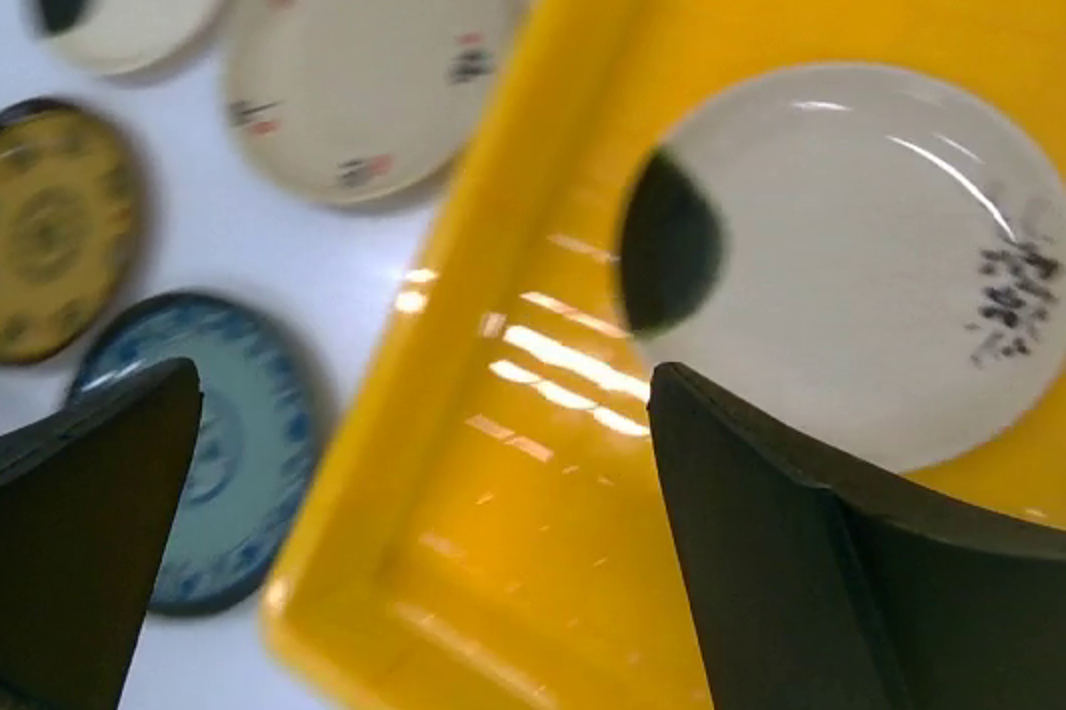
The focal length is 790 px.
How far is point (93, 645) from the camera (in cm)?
10.6
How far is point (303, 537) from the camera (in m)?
0.281
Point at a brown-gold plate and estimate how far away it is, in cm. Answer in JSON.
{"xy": [41, 207], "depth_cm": 43.1}
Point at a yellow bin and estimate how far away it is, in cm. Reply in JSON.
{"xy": [477, 587], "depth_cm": 31.8}
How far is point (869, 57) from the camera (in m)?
0.301
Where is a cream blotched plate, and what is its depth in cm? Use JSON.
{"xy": [375, 31], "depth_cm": 37.8}
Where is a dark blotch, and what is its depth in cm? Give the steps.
Position in the image: (671, 233)
Edge pixels: (671, 157), (671, 327)
Span in pixels = 327 - 157 = 170 px
Real span ~ 6.7 cm
Distance from the camera = focal length * real span / span in pixels = 790 * 6.7 / 170 = 31.1 cm
